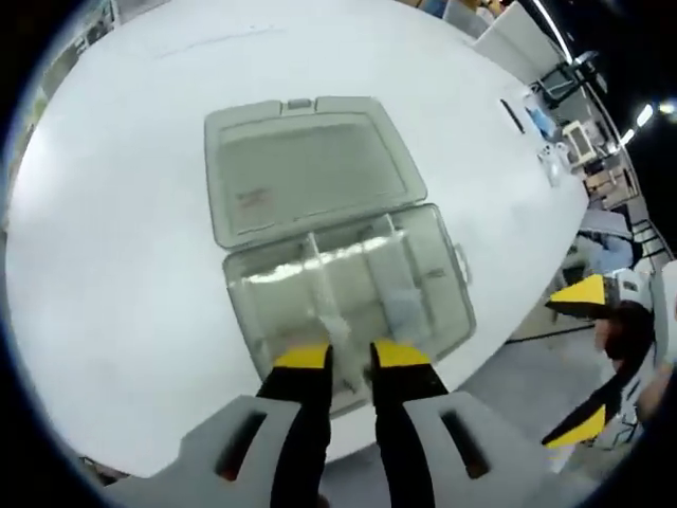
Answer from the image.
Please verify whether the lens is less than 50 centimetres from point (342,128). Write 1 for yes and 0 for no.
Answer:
1
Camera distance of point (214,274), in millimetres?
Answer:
About 150 millimetres from the camera.
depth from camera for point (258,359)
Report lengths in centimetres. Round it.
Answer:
Depth: 11 centimetres.
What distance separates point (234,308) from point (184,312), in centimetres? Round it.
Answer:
Looks like 7 centimetres.
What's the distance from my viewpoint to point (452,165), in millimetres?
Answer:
The depth is 258 millimetres.
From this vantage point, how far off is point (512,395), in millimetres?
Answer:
169 millimetres, roughly.
